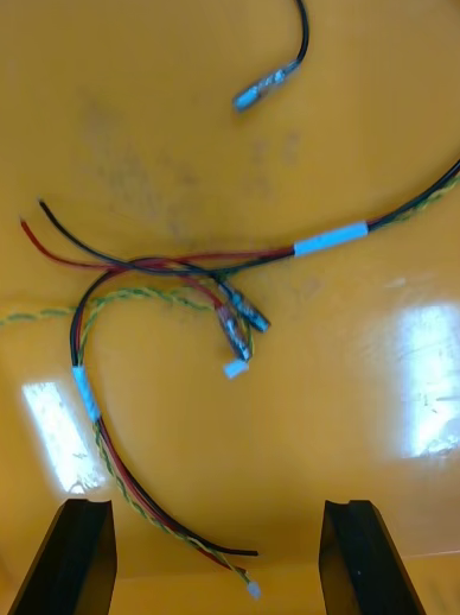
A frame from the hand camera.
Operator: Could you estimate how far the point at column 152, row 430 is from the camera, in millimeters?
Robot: Approx. 187 mm
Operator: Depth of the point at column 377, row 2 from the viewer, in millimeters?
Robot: Approx. 128 mm
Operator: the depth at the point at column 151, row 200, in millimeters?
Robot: Approx. 154 mm
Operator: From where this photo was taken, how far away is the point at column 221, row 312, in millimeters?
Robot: Approx. 162 mm
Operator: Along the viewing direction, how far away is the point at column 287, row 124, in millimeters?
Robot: Approx. 141 mm
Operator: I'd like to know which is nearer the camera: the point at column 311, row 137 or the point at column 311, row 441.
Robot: The point at column 311, row 137
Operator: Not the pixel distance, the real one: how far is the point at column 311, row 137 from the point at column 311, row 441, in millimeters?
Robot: Approx. 111 mm
